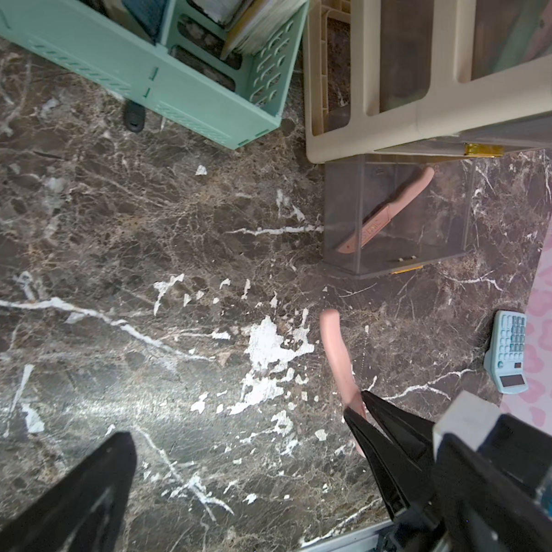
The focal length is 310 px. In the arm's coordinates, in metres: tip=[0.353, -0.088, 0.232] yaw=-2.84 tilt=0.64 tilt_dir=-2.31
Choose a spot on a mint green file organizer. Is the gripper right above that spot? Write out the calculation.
Mint green file organizer: pixel (59, 29)
Spot straight below the gripper: (151, 301)
Error right in the picture ≈ -0.048 m
Error up in the picture ≈ 0.167 m
Picture right, in the arm's axes = (cos(yaw), sin(yaw)) = (cos(-2.84), sin(-2.84)) = (-0.955, -0.297)
Picture up, in the arm's axes = (-sin(yaw), cos(yaw)) = (0.297, -0.955)
Move = error right * picture right + error up * picture up = -0.048 * (-0.955, -0.297) + 0.167 * (0.297, -0.955) = (0.095, -0.145) m
New position = tip + move = (0.353, -0.088) + (0.095, -0.145) = (0.448, -0.233) m
Distance to move = sqrt(0.095^2 + (-0.145)^2) = 0.173 m
Lined up (within 0.02 m)? 0.173 >= 0.02, so no
